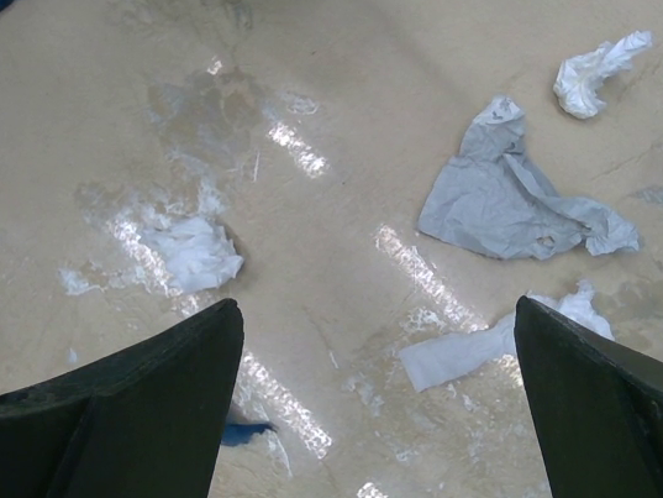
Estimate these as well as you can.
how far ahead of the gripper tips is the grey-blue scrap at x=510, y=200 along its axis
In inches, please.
5.6 in.
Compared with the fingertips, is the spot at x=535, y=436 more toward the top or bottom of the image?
Bottom.
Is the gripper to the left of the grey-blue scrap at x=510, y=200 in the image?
Yes.
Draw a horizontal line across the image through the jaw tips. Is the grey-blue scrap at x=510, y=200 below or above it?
Above.
